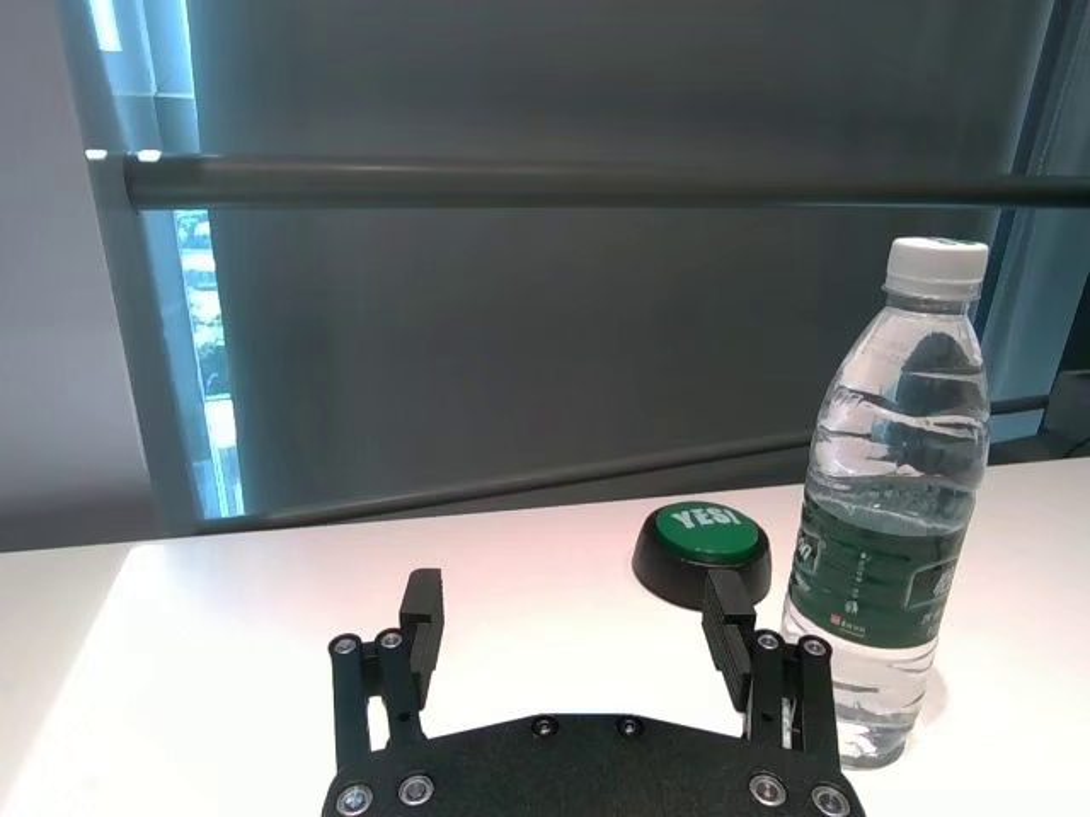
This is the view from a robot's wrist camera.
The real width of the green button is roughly 2.5 in.
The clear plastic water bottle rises 8.8 in from the tabletop.
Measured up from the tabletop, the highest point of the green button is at 1.7 in.
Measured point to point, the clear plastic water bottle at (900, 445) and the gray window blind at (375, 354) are 30.0 in apart.
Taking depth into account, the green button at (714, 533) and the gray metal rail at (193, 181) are 19.5 in apart.
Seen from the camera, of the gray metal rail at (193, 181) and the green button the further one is the gray metal rail.
